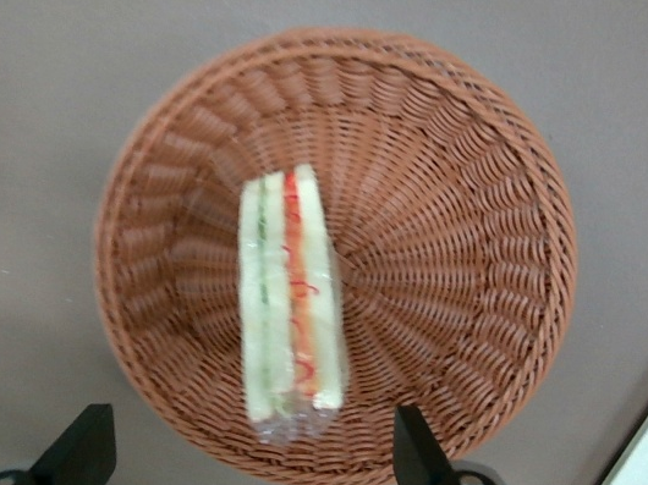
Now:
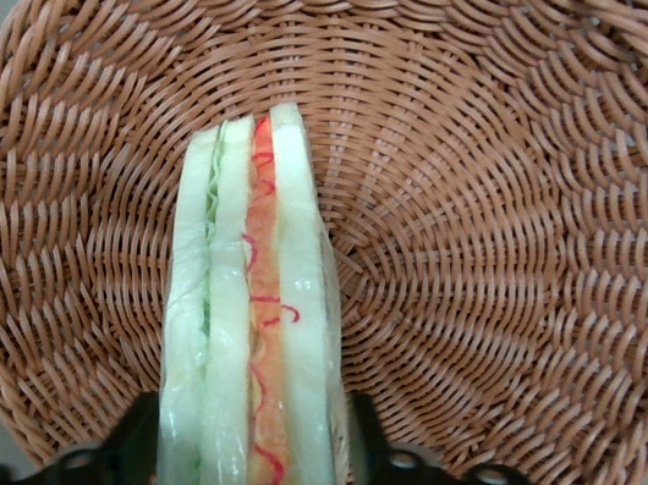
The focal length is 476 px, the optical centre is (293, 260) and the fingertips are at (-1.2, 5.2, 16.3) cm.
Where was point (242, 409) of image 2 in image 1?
[289, 341]
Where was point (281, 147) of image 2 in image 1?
[303, 192]
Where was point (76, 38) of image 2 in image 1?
[177, 129]
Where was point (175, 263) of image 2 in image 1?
[242, 264]
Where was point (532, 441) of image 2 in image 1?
[470, 376]
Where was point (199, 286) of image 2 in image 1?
[259, 277]
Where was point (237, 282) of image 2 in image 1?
[281, 274]
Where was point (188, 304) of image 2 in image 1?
[253, 287]
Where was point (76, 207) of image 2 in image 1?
[166, 229]
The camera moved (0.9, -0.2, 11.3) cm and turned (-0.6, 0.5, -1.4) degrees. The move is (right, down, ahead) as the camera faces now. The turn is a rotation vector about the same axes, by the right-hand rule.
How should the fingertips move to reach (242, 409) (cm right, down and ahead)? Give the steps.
Match in image 1: (289, 341)
Lens distortion: small
Without the rotation = (289, 341) rotated by (0.6, -0.5, 1.4) degrees = (283, 336)
Parallax in y = 336 - 409 = -73 px
Pixels from centre = 336 - 260 = 76 px
Depth = (focal length * move down - pixels from centre * move ahead) / parallax = (476 * (-0.2) - 76 * 11.3) / (-73) = (-95.2 - 858.8) / (-73) = -954 / (-73) = 13.1 cm
Right of the camera = (x - centre x) * depth / focal length = (242 - 293) * 13.1 / 476 = -1.4 cm
Down from the camera = (y - centre y) * depth / focal length = (409 - 260) * 13.1 / 476 = 4.1 cm
From the fingertips = (right, down, depth) - fingertips = (-1.4, 4.1, 13.1) - (-1.2, 5.2, 16.3) = (-0.2, -1.1, -3.2) cm
Between the fingers? maybe
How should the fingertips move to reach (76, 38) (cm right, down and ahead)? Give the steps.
Match in image 1: (177, 129)
Lens distortion: small
Without the rotation = (177, 129) rotated by (0.6, -0.5, 1.4) degrees = (176, 120)
Parallax in x = 176 - 76 = 100 px
Pixels from centre = 176 - 293 = -117 px
Depth = (focal length * move right - pixels from centre * move ahead) / parallax = (476 * 0.9 - (-117) * 11.3) / 100 = (428.4 - (-1322.1)) / 100 = 1750.5 / 100 = 17.5 cm
Right of the camera = (x - centre x) * depth / focal length = (76 - 293) * 17.5 / 476 = -8.0 cm
Down from the camera = (y - centre y) * depth / focal length = (38 - 260) * 17.5 / 476 = -8.2 cm
From the fingertips = (right, down, depth) - fingertips = (-8.0, -8.2, 17.5) - (-1.2, 5.2, 16.3) = (-6.8, -13.4, 1.2) cm
Between the fingers? no
